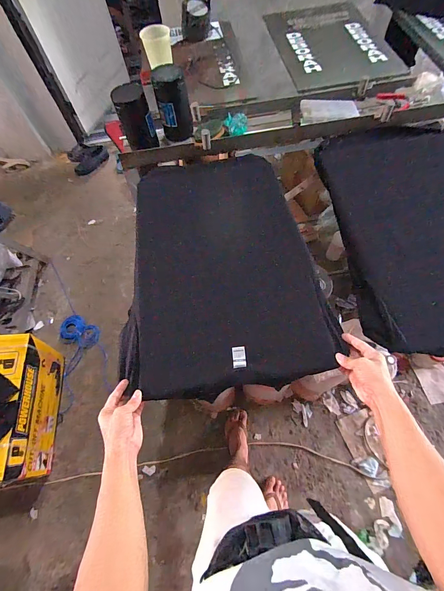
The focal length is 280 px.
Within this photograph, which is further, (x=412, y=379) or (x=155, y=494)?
(x=412, y=379)

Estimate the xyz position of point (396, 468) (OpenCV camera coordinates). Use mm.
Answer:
(256, 255, 414)

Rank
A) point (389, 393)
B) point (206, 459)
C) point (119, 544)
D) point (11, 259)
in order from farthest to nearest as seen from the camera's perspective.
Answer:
point (11, 259)
point (206, 459)
point (389, 393)
point (119, 544)

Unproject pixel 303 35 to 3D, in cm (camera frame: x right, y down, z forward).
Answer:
(34.0, -108.8, 118.0)

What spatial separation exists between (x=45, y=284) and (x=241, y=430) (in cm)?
152.4

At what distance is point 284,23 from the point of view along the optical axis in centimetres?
125.7

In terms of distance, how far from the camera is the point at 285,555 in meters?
0.368

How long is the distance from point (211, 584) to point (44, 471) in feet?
4.265

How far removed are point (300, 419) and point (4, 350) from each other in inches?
53.02

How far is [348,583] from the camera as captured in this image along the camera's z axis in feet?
1.052

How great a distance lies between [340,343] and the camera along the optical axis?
1.979ft

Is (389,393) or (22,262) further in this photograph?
(22,262)

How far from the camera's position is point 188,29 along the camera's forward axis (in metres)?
1.257

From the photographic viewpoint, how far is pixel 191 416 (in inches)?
54.65

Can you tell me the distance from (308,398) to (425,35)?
159.9 cm

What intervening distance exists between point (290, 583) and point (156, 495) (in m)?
1.123

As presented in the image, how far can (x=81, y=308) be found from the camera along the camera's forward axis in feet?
5.668

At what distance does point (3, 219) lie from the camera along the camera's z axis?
6.926ft

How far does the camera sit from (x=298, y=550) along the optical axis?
1.217 ft

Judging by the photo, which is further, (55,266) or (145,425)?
(55,266)

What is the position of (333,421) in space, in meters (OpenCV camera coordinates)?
(0.525, 0.597, 1.334)

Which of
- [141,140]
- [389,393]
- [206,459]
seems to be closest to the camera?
[389,393]

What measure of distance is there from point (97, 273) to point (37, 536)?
4.405ft
